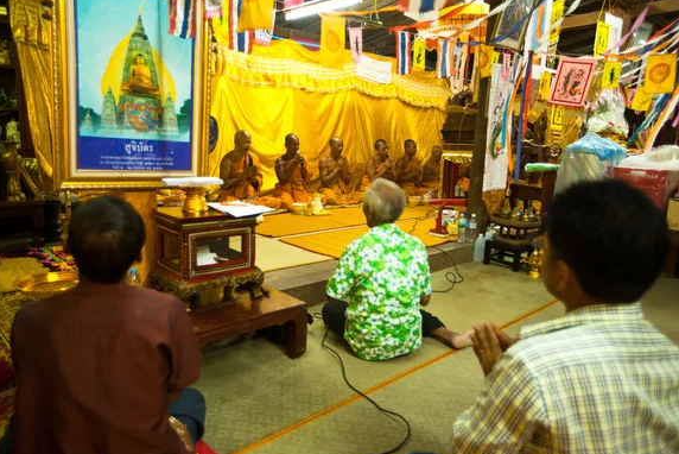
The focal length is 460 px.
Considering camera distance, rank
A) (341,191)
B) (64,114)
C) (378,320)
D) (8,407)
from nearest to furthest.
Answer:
(8,407) < (64,114) < (378,320) < (341,191)

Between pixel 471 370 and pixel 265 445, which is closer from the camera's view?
pixel 265 445

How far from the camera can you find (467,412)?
1.03 meters

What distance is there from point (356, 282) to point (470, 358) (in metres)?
0.90

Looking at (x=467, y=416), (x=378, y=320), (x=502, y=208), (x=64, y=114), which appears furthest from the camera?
(x=502, y=208)

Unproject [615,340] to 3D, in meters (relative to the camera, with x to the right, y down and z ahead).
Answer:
(0.53, 0.22, 0.89)

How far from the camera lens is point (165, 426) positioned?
1184mm

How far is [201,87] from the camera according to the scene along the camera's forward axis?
2.64m

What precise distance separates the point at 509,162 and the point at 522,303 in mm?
1786

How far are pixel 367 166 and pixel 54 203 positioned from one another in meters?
5.33

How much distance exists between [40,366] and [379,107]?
920 centimetres

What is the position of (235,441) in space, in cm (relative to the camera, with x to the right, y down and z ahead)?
(-44, 91, 195)

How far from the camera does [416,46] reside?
265 inches

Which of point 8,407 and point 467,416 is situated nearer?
point 467,416

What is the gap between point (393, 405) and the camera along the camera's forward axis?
230 cm

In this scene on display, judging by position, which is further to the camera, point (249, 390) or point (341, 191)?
point (341, 191)

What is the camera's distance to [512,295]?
13.5 feet

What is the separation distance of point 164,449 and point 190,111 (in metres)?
1.94

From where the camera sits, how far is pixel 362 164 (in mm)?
9422

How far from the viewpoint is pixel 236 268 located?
8.47ft

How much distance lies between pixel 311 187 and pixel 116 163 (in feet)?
20.9

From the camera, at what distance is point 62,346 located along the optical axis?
1.04 metres

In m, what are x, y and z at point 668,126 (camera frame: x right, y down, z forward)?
(8.57, -2.61, 12.09)
